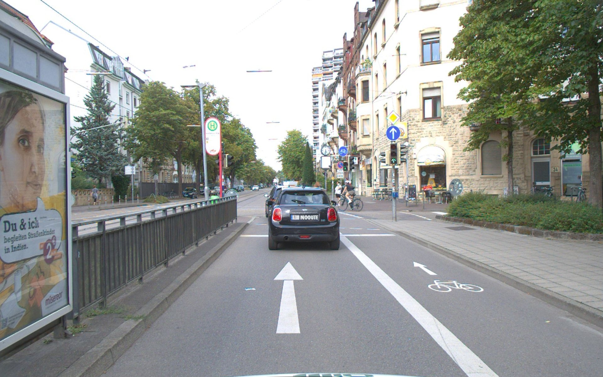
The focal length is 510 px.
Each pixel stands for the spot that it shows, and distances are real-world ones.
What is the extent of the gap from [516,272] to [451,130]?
2522cm

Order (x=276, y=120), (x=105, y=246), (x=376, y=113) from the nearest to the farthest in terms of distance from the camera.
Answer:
(x=105, y=246)
(x=376, y=113)
(x=276, y=120)

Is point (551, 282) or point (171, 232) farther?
point (171, 232)

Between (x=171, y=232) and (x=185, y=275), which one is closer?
(x=185, y=275)

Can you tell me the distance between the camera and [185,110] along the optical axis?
57.6 metres

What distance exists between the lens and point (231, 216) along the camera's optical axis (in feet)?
58.0

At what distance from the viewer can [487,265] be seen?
9023 millimetres

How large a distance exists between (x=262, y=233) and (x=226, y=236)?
239 cm

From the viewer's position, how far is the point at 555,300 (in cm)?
671

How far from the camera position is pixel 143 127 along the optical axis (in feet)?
174

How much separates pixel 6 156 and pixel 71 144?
1015 mm

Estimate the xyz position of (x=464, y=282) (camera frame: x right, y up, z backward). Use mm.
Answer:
(2455, -1440, -7901)

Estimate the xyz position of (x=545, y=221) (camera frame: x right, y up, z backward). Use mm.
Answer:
(5774, -834, -12267)

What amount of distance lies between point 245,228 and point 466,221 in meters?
7.52

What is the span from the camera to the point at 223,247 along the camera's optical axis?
11483mm

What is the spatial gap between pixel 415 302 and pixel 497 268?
2872mm

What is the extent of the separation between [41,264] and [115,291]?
1.88 m

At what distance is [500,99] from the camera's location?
1078 inches

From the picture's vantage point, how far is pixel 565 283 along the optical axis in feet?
23.9

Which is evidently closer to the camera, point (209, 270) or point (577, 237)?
point (209, 270)

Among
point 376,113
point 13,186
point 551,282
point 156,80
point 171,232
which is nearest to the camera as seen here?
point 13,186

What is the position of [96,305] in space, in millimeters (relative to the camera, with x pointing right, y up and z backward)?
(-2186, -1186, -5276)

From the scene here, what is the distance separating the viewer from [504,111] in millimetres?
25871
